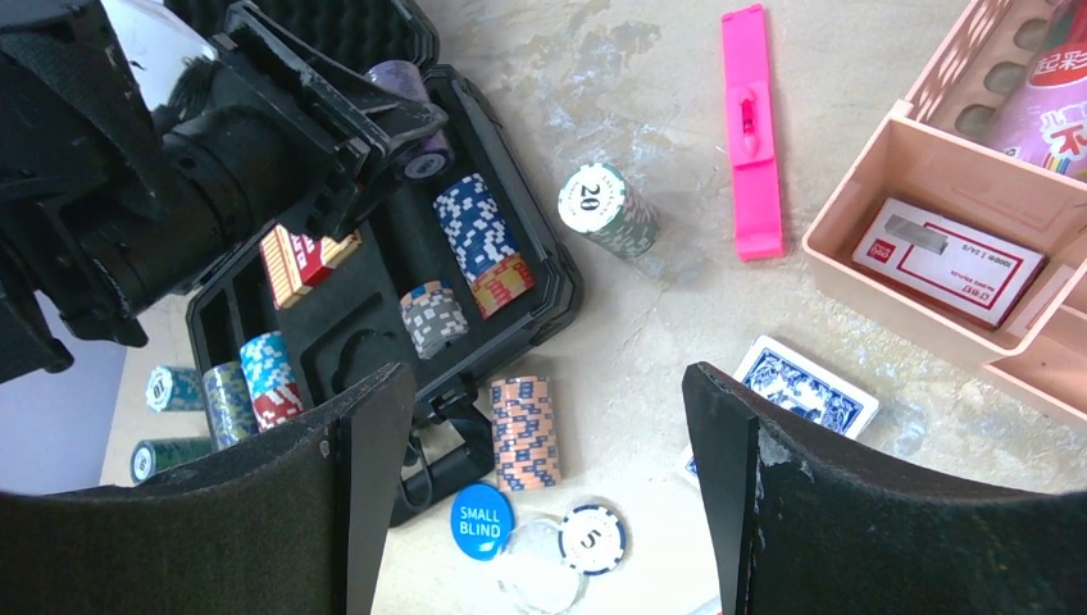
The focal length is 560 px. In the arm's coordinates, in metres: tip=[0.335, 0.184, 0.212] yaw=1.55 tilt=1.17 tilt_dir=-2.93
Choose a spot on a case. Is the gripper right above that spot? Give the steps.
Case: at (341, 327)
Where the gripper would land: (717, 408)
Error right in the image ≈ -0.255 m
Error up in the image ≈ 0.063 m
Image right, in the arm's axes = (cos(yaw), sin(yaw)) = (cos(1.55), sin(1.55)) = (0.021, 1.000)
Image up, in the arm's axes = (-sin(yaw), cos(yaw)) = (-1.000, 0.021)
Move = error right × image right + error up × image up = -0.255 × (0.021, 1.000) + 0.063 × (-1.000, 0.021) = (-0.068, -0.254) m
New position = tip + move = (0.335, 0.184) + (-0.068, -0.254) = (0.267, -0.070) m
Length of the move = √((-0.068)² + (-0.254)²) = 0.263 m
Lined up (within 0.02 m)? 0.263 ≥ 0.02, so no
